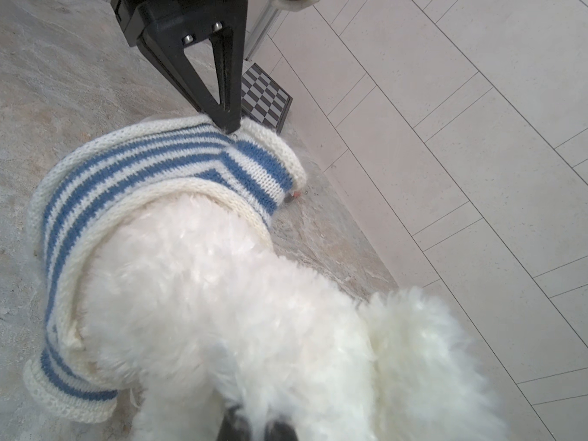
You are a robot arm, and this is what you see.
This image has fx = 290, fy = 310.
Is pixel <352, 50> set back farther from the camera than pixel <78, 13>?

yep

Need depth of pixel <443, 144> from the camera. Answer in cm. A rough figure will do. Don't use digits.

sixty-four centimetres

From where this photo was taken, how far away is pixel <386, 194> in cm? A rough figure will do. Don't use digits.

seventy centimetres

Give the depth of pixel <518, 293> relative to the camera. Answer in cm. A rough figure will do. Don't use digits.

sixty centimetres

